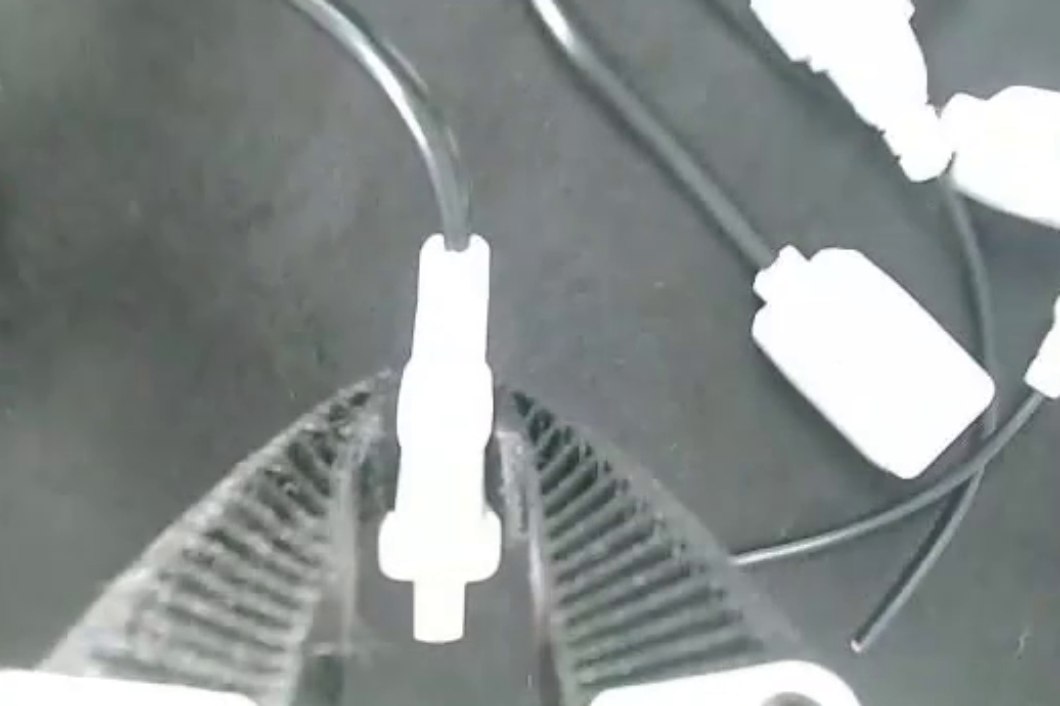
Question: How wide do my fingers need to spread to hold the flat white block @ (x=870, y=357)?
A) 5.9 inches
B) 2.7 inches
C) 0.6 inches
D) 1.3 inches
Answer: D

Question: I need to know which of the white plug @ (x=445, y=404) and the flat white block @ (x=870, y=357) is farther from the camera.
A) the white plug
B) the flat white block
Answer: B

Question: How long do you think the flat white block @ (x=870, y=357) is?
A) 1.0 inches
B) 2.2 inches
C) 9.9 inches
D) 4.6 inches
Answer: B

